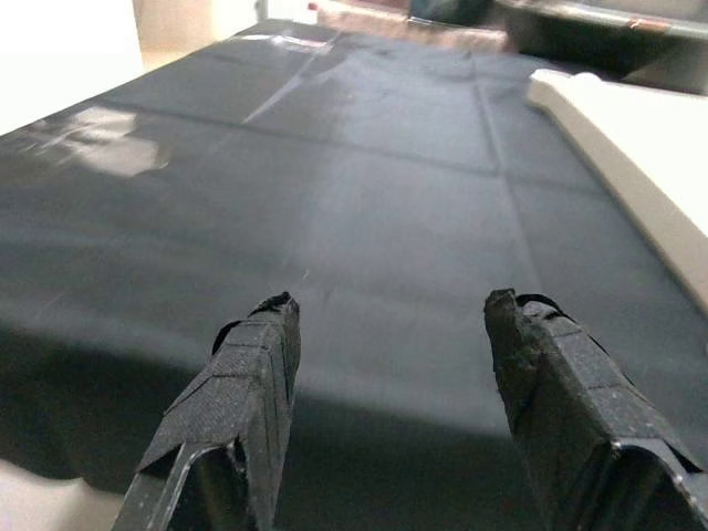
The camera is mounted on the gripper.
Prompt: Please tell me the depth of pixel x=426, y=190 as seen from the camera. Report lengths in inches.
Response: 13.4 in

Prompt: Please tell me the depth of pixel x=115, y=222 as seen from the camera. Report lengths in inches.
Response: 9.8 in

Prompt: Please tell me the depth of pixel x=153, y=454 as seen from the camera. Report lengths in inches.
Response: 2.4 in

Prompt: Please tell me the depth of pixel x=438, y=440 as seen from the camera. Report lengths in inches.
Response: 6.5 in

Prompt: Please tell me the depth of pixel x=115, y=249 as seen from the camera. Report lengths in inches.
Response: 9.0 in

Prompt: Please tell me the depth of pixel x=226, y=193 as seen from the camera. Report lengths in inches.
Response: 11.6 in

